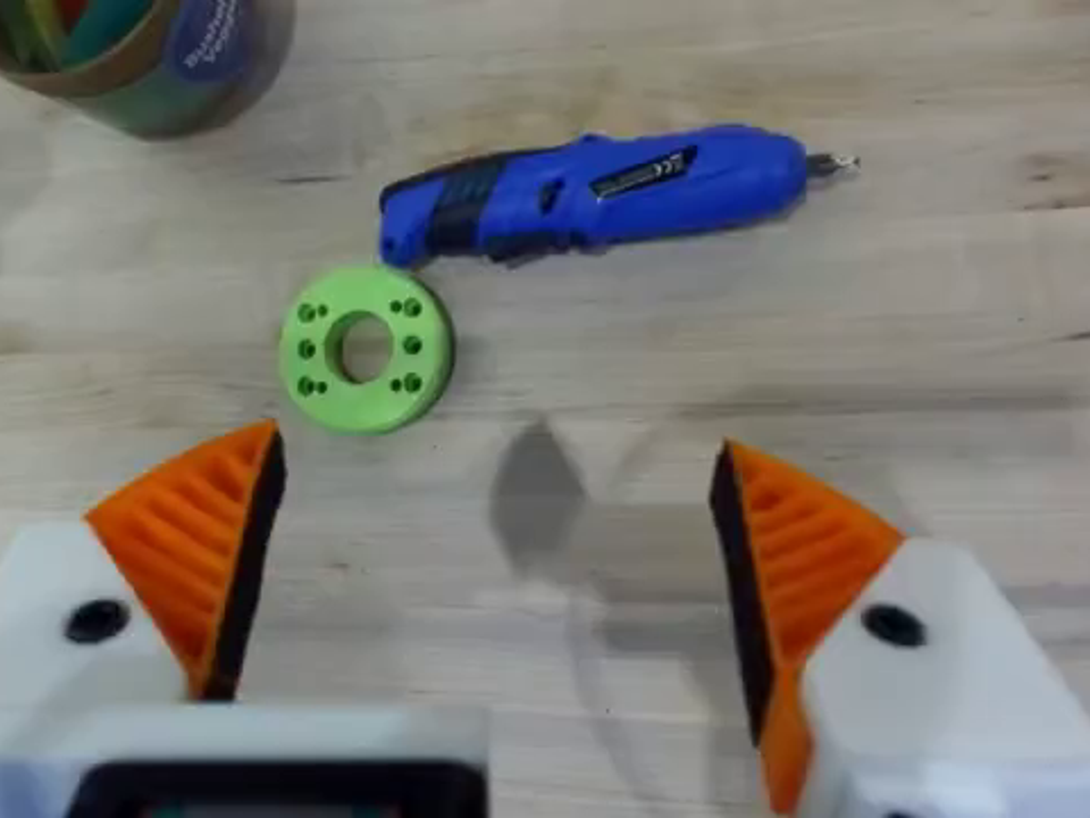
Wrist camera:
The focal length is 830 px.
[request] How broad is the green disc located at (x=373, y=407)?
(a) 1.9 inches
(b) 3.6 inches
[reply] (b)
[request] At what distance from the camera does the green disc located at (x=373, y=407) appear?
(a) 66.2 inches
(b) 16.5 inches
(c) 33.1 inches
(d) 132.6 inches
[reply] (b)
